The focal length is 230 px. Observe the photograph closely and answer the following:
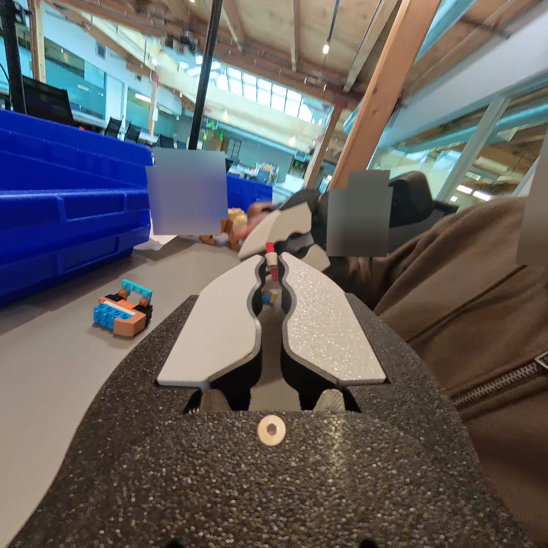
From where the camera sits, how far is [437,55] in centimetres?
356.9

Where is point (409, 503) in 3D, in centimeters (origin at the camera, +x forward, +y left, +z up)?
(4.0, -2.4, -4.0)

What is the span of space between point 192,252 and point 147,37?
7.242 meters

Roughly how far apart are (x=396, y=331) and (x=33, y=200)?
0.336 metres

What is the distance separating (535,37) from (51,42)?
8.148m

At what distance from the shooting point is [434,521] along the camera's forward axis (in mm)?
38

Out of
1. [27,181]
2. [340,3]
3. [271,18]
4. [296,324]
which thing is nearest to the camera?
[296,324]

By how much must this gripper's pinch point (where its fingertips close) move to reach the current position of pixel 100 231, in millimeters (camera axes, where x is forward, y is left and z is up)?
(107, 189, 38)

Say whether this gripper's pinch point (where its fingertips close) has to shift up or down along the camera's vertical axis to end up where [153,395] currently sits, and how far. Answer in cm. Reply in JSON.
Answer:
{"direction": "down", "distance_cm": 4.1}

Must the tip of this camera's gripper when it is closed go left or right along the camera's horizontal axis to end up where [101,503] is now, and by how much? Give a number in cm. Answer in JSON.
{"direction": "left", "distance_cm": 2.9}

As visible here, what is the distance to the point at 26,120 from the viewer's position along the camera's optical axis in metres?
0.300

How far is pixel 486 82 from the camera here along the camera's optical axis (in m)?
2.433

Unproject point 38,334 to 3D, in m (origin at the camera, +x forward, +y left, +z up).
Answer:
(0.186, 0.191, -0.049)

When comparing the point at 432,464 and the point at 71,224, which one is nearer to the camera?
the point at 432,464

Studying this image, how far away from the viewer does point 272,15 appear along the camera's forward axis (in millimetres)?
4059

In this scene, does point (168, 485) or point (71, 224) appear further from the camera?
point (71, 224)

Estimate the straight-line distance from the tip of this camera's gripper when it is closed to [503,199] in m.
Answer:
0.304

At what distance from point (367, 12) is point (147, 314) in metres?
5.054

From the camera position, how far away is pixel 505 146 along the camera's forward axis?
381.2 cm

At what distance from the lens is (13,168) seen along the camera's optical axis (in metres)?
0.320

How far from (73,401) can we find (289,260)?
0.172m

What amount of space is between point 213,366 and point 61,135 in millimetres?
408

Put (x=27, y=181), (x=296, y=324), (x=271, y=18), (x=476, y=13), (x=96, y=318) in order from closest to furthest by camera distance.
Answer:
(x=296, y=324) → (x=96, y=318) → (x=27, y=181) → (x=476, y=13) → (x=271, y=18)

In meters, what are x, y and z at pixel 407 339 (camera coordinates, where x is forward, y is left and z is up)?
(0.220, -0.128, -0.063)

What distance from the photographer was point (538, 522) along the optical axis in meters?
0.113

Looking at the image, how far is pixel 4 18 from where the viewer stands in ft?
1.610

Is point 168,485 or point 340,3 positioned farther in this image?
point 340,3
